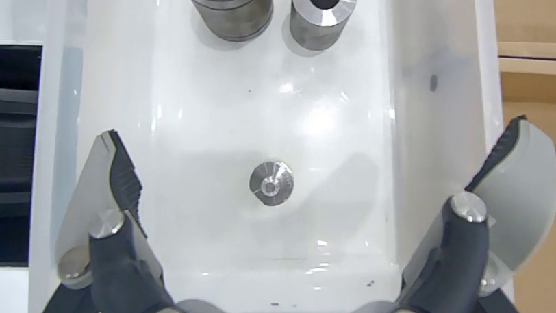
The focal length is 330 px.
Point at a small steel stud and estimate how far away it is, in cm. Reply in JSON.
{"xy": [272, 183], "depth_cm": 17.9}
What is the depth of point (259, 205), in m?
0.227
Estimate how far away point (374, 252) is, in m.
0.228
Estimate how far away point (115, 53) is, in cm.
22.1
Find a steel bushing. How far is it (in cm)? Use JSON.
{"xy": [322, 5], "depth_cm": 19.5}
